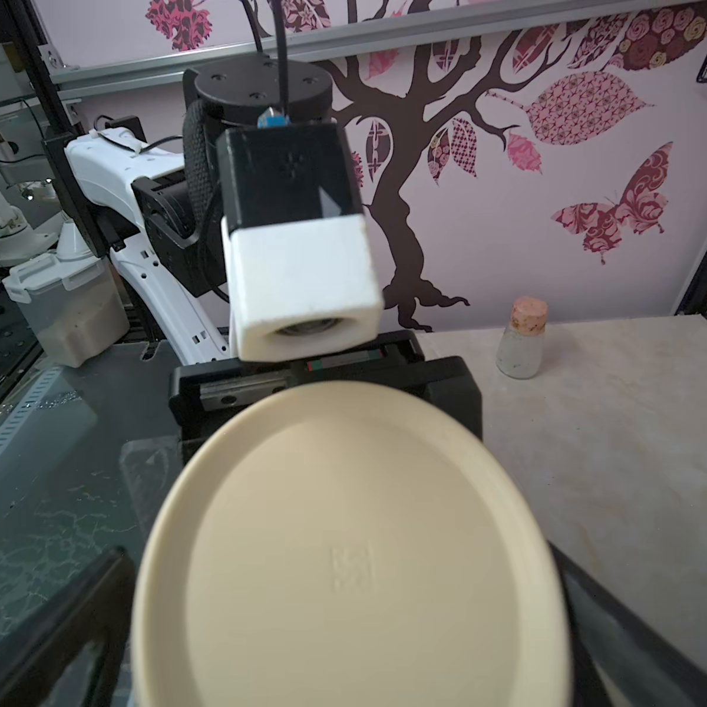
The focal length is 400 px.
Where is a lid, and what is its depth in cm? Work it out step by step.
Position in the image: (347, 575)
Opposite edges: (146, 544), (547, 544)
Span in the image = 547 - 146 = 401 px
Real span ≈ 8.3 cm
Depth = focal length × real span / span in the image = 400 × 8.3 / 401 = 8.3 cm
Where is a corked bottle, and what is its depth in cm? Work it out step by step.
Position in the image: (524, 337)
Opposite edges: (513, 378), (533, 298)
Span in the image = √((533 - 513)² + (378 - 298)²) = 82 px
Real span ≈ 12.2 cm
Depth = focal length × real span / span in the image = 400 × 12.2 / 82 = 59.5 cm
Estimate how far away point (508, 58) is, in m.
0.534
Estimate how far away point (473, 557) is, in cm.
8.3
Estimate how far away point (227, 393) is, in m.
0.157
